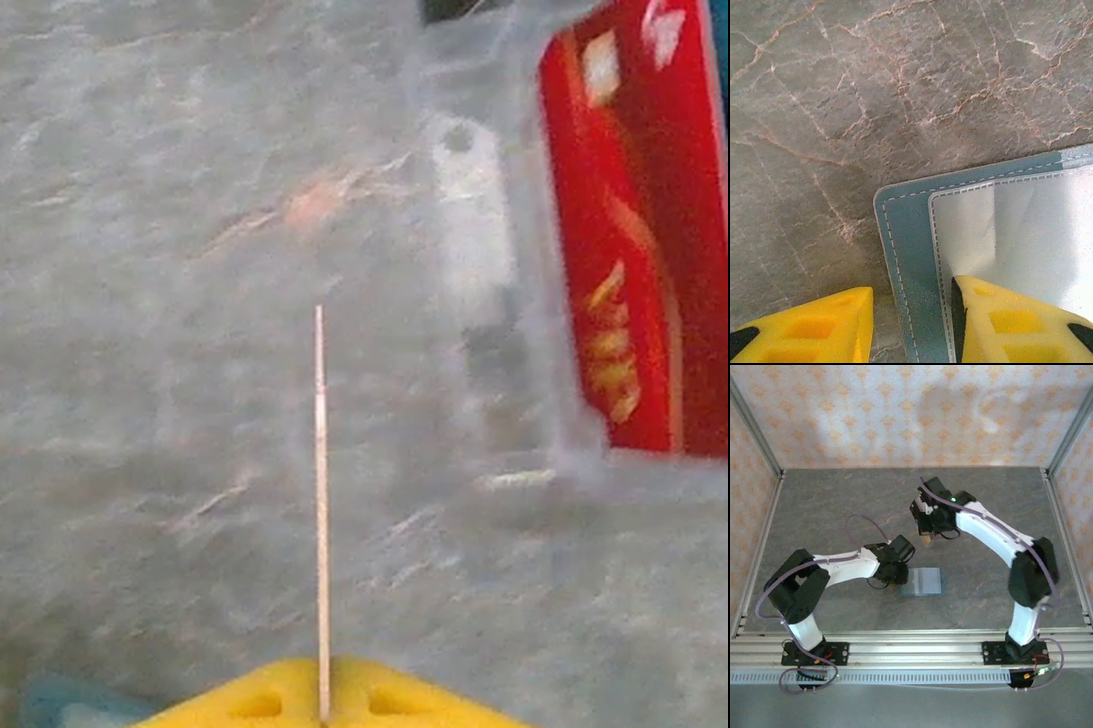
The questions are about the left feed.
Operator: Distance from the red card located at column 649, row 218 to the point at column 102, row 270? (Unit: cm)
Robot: ~14.4 centimetres
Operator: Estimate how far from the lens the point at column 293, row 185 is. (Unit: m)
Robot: ~0.229 metres
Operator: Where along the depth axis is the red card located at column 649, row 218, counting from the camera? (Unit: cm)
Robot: ~16.0 centimetres
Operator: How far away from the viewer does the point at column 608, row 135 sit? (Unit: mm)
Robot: ~166 millimetres
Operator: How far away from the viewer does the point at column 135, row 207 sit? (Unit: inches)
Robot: ~9.3 inches
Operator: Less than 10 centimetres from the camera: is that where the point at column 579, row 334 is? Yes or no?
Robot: no
